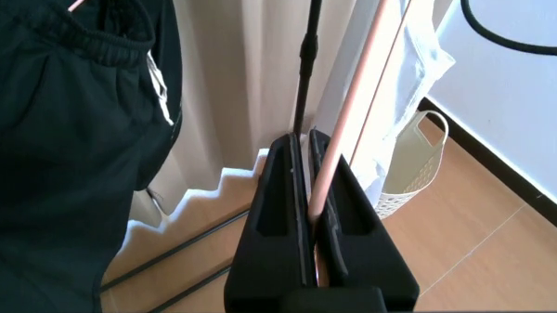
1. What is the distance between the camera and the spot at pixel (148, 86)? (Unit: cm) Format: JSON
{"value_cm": 46.6}
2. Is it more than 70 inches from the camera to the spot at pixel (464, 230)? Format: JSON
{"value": false}
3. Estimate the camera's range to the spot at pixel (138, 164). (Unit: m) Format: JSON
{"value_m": 0.558}
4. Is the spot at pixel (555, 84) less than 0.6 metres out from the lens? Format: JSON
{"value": false}
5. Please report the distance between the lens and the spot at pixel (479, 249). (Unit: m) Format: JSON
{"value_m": 1.201}
